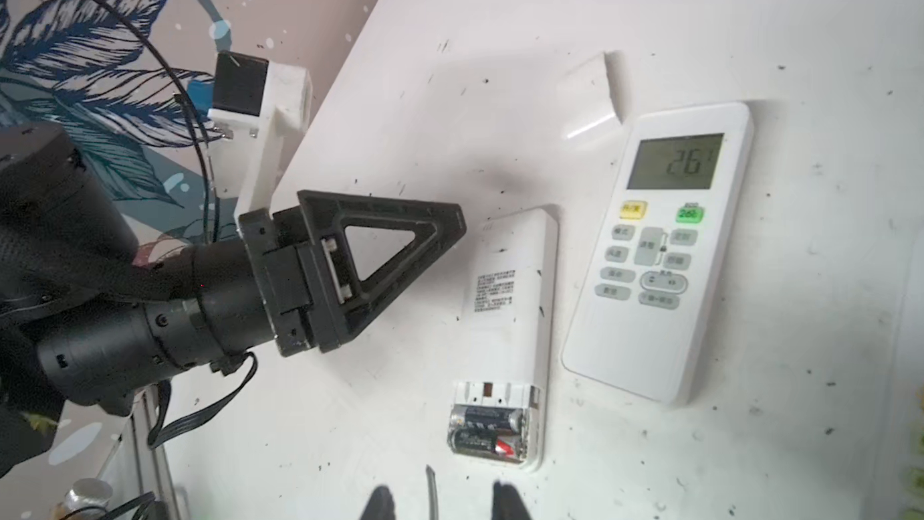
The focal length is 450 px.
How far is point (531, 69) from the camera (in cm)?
33.8
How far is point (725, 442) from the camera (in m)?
0.168
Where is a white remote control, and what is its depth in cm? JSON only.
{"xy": [632, 346], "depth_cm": 18.9}
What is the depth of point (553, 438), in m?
0.213
